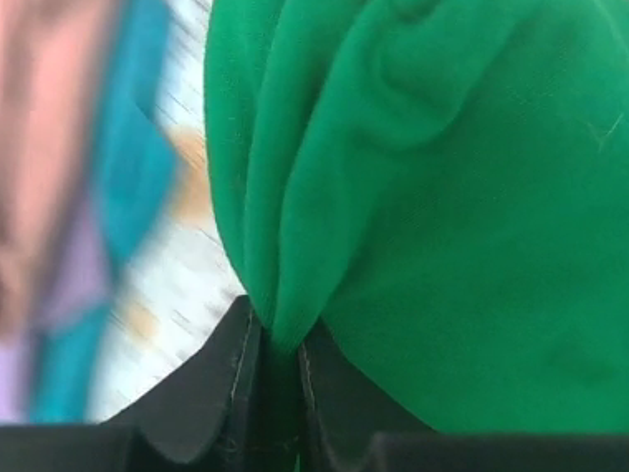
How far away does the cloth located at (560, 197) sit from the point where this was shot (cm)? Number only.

16.3

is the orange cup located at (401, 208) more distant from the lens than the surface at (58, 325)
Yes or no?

not found

